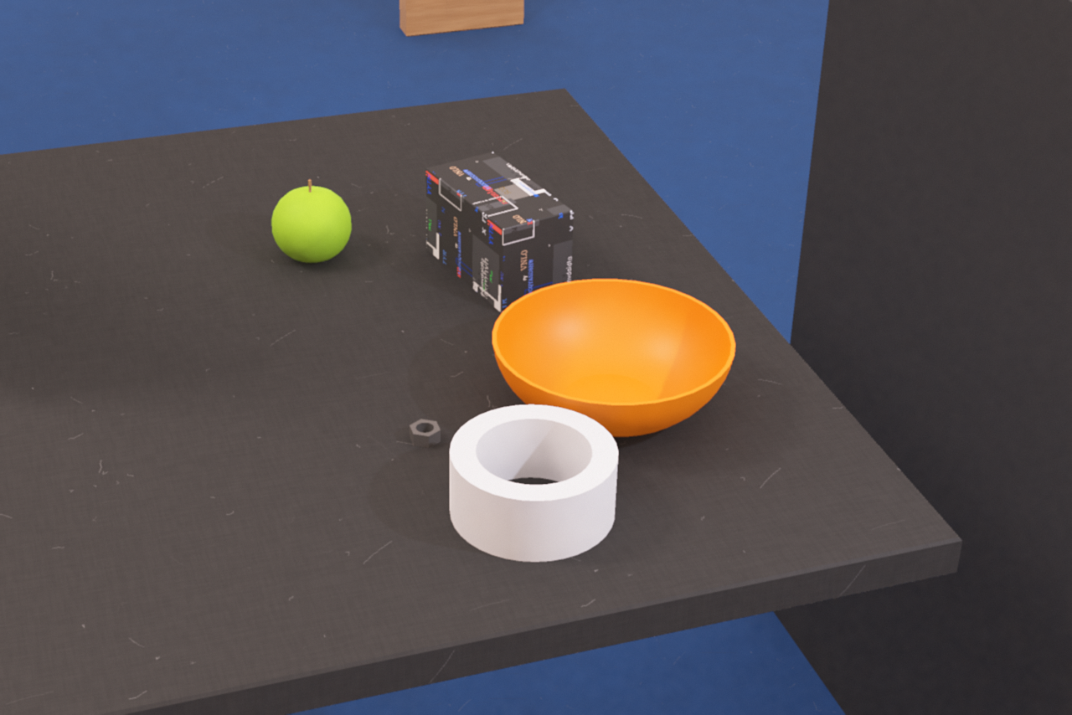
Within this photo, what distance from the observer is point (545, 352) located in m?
1.36

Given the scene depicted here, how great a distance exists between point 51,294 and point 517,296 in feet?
1.20

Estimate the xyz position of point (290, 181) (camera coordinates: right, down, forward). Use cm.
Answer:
(-21.6, -15.5, 162.8)

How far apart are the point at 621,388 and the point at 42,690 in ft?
1.57

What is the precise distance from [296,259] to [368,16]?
8.167 ft

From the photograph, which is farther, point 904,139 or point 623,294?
point 904,139

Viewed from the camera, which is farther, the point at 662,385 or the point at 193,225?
the point at 193,225

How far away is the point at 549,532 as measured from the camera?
1166mm

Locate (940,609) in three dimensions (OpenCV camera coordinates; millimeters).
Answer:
(405, 252, 1854)

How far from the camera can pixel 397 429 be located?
1.30 meters

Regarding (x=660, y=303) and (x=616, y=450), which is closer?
(x=616, y=450)

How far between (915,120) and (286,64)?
2.12m

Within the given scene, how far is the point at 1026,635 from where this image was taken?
170.4 centimetres

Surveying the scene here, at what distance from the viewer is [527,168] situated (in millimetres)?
1661

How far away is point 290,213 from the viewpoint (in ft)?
4.82

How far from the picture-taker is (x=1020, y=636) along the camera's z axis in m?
1.71

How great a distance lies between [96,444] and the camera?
1.27 meters
